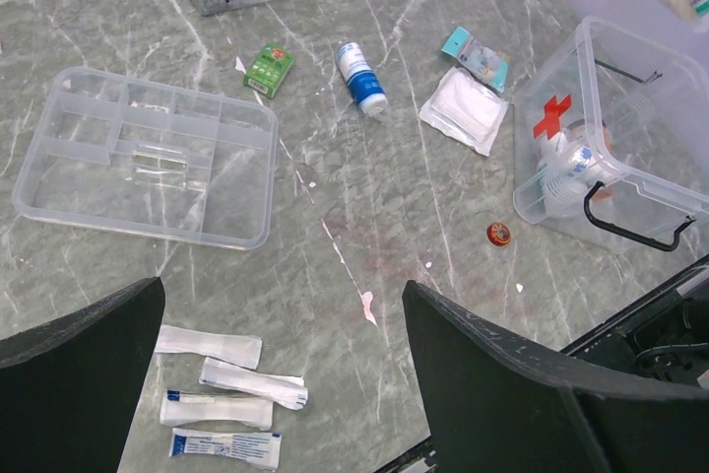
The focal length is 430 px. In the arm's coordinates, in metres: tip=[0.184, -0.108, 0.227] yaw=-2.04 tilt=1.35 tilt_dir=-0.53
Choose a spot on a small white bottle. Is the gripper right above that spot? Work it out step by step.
Small white bottle: at (359, 76)
Spot straight below the gripper: (222, 374)
Error right in the image ≈ 0.119 m
Error up in the image ≈ 0.322 m
Image right, in the arm's axes = (cos(yaw), sin(yaw)) = (cos(-2.04), sin(-2.04)) = (-0.452, -0.892)
Image up, in the arm's axes = (-sin(yaw), cos(yaw)) = (0.892, -0.452)
Move = error right × image right + error up × image up = 0.119 × (-0.452, -0.892) + 0.322 × (0.892, -0.452) = (0.233, -0.252) m
New position = tip + move = (0.184, -0.108) + (0.233, -0.252) = (0.417, -0.360) m
Length of the move = √(0.233² + (-0.252)²) = 0.343 m
Lined up (within 0.02 m)? 0.343 ≥ 0.02, so no
